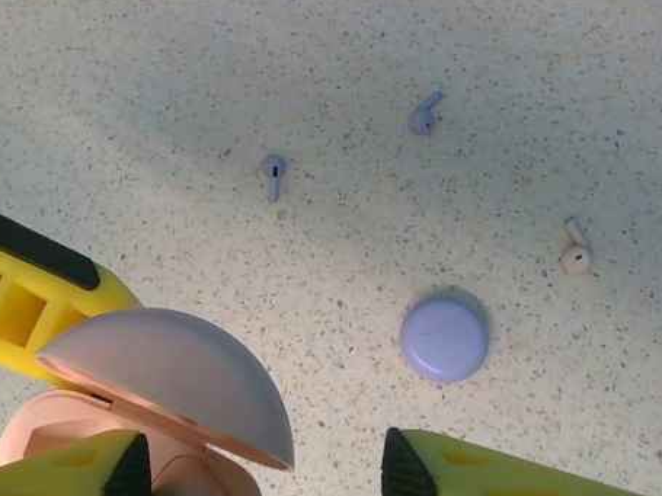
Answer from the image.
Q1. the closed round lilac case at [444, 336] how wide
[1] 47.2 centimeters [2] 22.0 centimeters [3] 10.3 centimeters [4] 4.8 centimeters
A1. 4

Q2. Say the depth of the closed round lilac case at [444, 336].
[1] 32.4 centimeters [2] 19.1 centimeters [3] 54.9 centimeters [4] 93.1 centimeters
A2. 1

